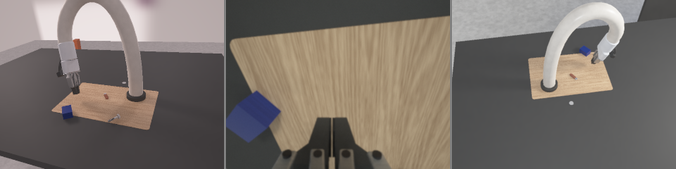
**how far away is the block seen at column 252, row 116 from the camera in this shot
[millimeters] Answer in JSON.**
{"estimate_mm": 126}

**how far away is the spot at pixel column 351, row 103 from the camera in this shot
[millimeters] Answer in JSON.**
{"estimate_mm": 128}

**how far away is the spot at pixel column 228, row 62 from the camera in this shot
[millimeters] Answer in JSON.**
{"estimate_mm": 134}

**how far away is the spot at pixel column 383, row 38 from the camera in this shot
[millimeters] Answer in JSON.**
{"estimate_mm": 94}

**how far away is the spot at pixel column 280, row 129 from the camera in this shot
[millimeters] Answer in JSON.**
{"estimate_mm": 174}

**how far away is the spot at pixel column 370, row 133 from the camera in this shot
[millimeters] Answer in JSON.**
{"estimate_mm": 144}

**the spot at pixel column 378, row 135 or the spot at pixel column 383, row 40 nearer to camera
Answer in JSON.**
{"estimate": "spot at pixel column 383, row 40"}

